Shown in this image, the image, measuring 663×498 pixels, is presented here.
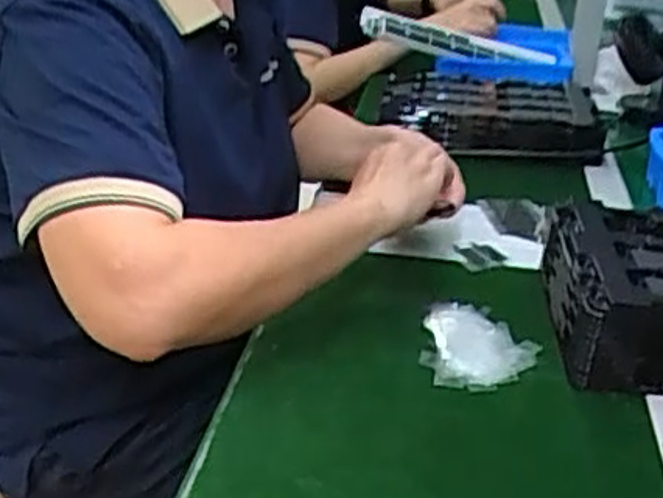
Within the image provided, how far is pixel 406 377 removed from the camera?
72.3cm

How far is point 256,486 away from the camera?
1.936 feet

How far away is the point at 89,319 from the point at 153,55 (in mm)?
192

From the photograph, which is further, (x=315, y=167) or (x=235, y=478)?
(x=315, y=167)

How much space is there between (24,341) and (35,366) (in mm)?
25

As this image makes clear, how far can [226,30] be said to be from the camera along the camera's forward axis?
0.808 m

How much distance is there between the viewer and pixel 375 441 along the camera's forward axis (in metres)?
0.641

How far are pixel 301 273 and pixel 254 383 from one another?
0.298 feet

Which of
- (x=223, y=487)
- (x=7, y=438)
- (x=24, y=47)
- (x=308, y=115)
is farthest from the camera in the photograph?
(x=308, y=115)

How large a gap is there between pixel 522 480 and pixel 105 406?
1.405 feet

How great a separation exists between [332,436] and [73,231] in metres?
0.216

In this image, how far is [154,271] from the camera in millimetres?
617

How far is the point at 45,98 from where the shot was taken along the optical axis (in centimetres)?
67.9

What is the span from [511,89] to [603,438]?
847mm

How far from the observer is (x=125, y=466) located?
858 millimetres

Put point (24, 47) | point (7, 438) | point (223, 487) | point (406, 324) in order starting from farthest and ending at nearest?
point (7, 438) → point (406, 324) → point (24, 47) → point (223, 487)

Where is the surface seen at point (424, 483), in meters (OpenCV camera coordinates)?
(0.058, 0.146, 0.602)

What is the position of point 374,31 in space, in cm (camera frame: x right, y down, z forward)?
(6.2, -31.4, 142.2)

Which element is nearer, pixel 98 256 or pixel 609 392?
pixel 98 256

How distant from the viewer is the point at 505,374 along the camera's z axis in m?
0.742

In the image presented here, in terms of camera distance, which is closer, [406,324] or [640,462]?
[640,462]

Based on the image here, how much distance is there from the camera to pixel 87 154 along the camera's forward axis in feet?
2.153

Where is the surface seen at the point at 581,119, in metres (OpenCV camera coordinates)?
(0.317, -0.165, 1.239)
